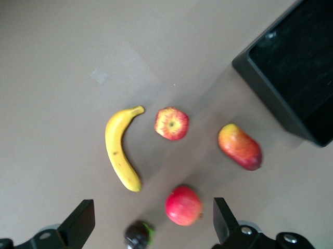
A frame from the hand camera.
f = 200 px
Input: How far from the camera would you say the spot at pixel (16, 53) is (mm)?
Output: 407 millimetres.
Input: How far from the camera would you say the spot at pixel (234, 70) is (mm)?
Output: 443 millimetres.
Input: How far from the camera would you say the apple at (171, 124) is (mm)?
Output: 391 millimetres.
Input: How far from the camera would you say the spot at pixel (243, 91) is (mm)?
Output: 452 millimetres.
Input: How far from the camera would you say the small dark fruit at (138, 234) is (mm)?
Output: 438 millimetres.
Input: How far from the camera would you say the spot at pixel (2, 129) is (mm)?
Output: 427 millimetres.
